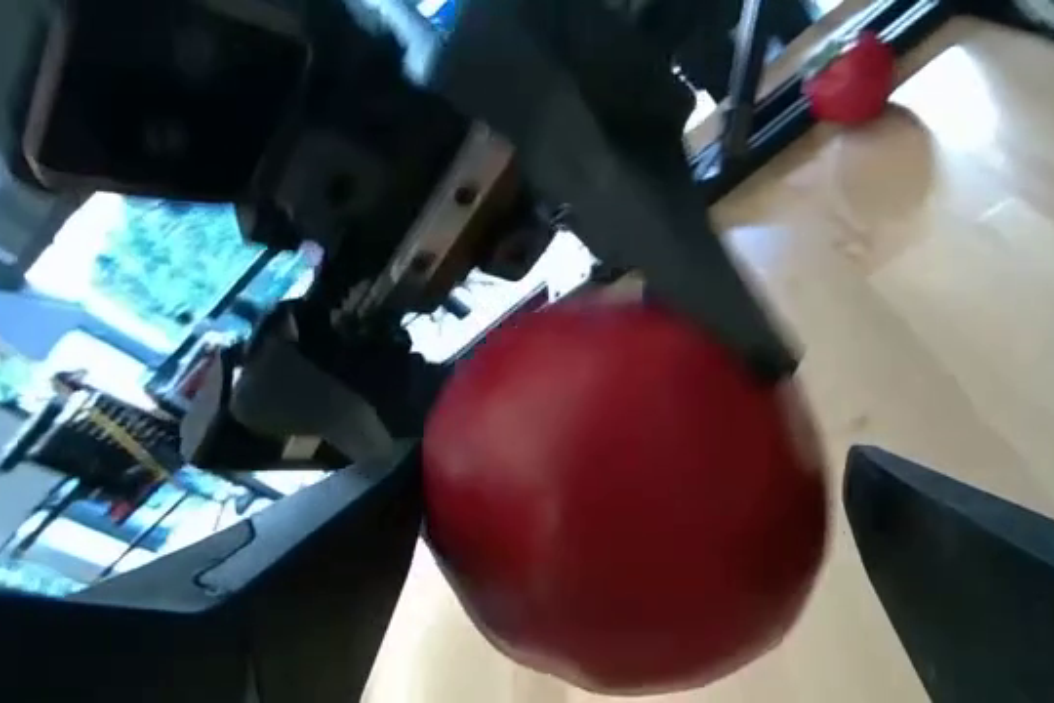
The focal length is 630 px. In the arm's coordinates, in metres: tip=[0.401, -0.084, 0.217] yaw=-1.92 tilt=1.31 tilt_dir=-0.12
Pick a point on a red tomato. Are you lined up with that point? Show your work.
Red tomato: pixel (625, 489)
Spot straight below the gripper: (643, 468)
Offset right in the image ≈ 0.010 m, after correcting for the viewing angle (in raw pixels, the point is left of the landing spot)
Offset up in the image ≈ -0.023 m
Image right, in the arm's axes = (cos(yaw), sin(yaw)) = (cos(-1.92), sin(-1.92)) = (-0.342, -0.940)
Image up, in the arm's axes = (-sin(yaw), cos(yaw)) = (0.940, -0.342)
Move = offset right × image right + offset up × image up = 0.010 × (-0.342, -0.940) + (-0.023) × (0.940, -0.342) = (-0.025, -0.002) m
New position = tip + move = (0.401, -0.084) + (-0.025, -0.002) = (0.376, -0.086) m
Length of the move = √((-0.025)² + (-0.002)²) = 0.025 m
Lined up (within 0.02 m)? 0.025 ≥ 0.02, so no
